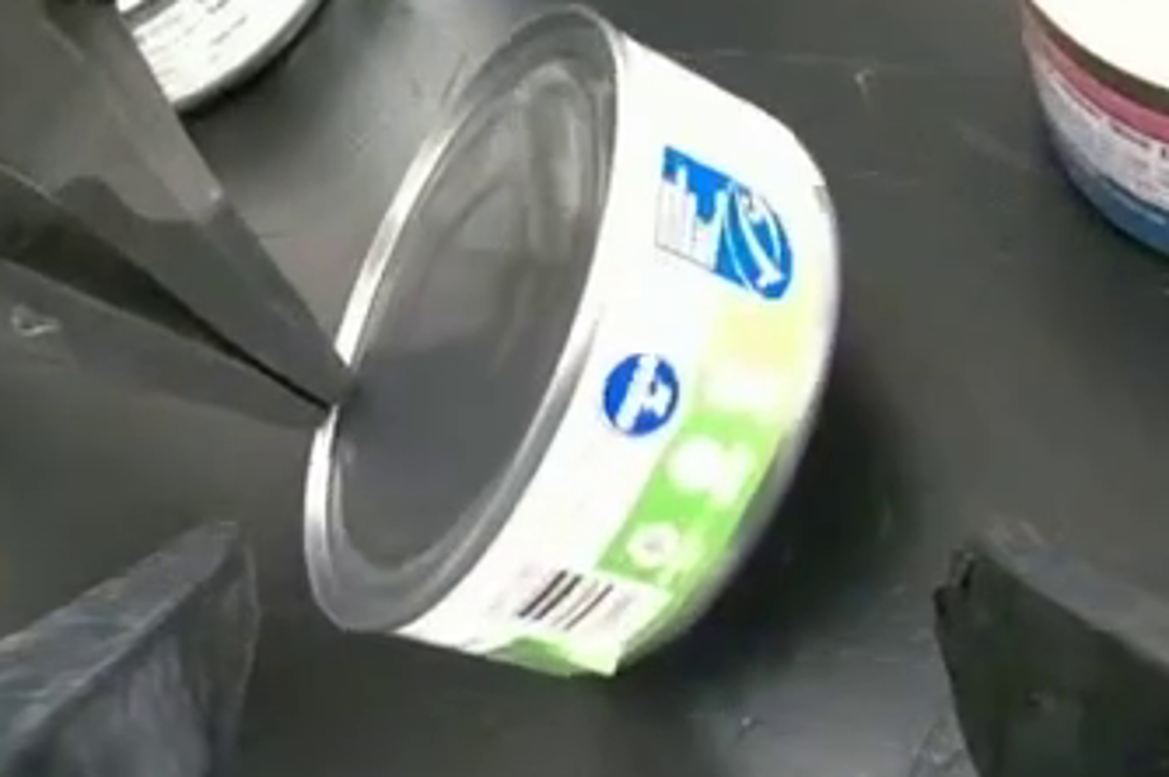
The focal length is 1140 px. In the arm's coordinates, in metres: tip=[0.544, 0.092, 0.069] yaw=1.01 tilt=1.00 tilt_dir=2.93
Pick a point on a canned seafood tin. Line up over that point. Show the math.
Canned seafood tin: at (568, 344)
Spot straight below the gripper: (799, 734)
Offset right in the picture ≈ -0.003 m
Offset up in the picture ≈ 0.027 m
Picture right, in the arm's axes = (cos(yaw), sin(yaw)) = (cos(1.01), sin(1.01)) = (0.532, 0.847)
Picture up, in the arm's axes = (-sin(yaw), cos(yaw)) = (-0.847, 0.532)
Move = offset right * picture right + offset up * picture up = -0.003 * (0.532, 0.847) + 0.027 * (-0.847, 0.532) = (-0.024, 0.012) m
New position = tip + move = (0.544, 0.092) + (-0.024, 0.012) = (0.520, 0.104) m
Length of the move = sqrt((-0.024)^2 + 0.012^2) = 0.027 m
Lined up before the move (within 0.02 m)? 0.027 >= 0.02, so no
